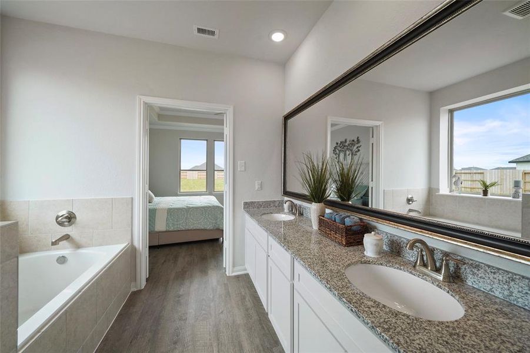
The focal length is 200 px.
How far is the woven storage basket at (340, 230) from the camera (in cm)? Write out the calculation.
Opposite edges: (318, 224), (368, 230)
Physical size ≈ 33.4 cm
Size in pixels = √((368 − 318)² + (230 − 224)²) = 50 px
Depth = focal length × physical size ÷ size in pixels = 200 × 33.4 ÷ 50 = 133.6 cm
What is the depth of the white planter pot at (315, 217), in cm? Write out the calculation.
Opposite edges: (318, 203), (317, 229)
Physical size ≈ 22.8 cm
Size in pixels = √((318 − 317)² + (229 − 203)²) = 26 px
Depth = focal length × physical size ÷ size in pixels = 200 × 22.8 ÷ 26 = 175.4 cm
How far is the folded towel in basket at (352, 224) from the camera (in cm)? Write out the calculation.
Opposite edges: (344, 222), (360, 222)
Physical size ≈ 10.6 cm
Size in pixels = 360 − 344 = 16 px
Depth = focal length × physical size ÷ size in pixels = 200 × 10.6 ÷ 16 = 132.5 cm
